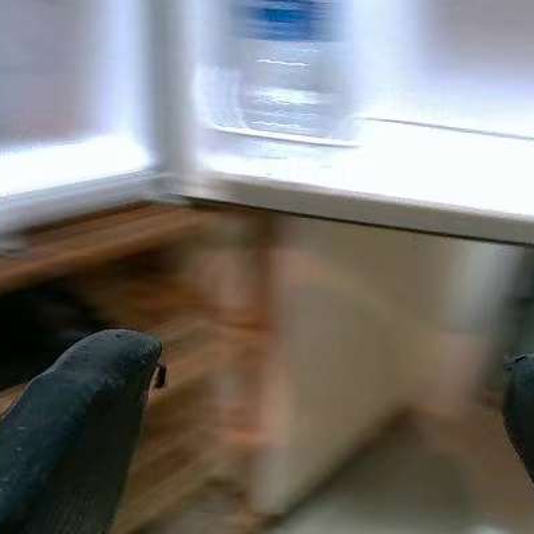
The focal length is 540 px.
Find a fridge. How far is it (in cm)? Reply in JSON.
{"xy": [501, 145], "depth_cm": 44.5}
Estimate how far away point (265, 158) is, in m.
0.438
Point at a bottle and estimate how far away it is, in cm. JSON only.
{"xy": [291, 59], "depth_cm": 40.2}
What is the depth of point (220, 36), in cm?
41.0
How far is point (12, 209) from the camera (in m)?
0.449
